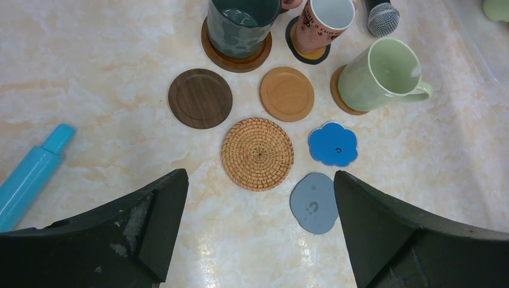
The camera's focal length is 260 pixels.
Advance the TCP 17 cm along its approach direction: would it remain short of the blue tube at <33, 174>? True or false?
False.

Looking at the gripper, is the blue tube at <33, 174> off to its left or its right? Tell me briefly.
Hmm, left.

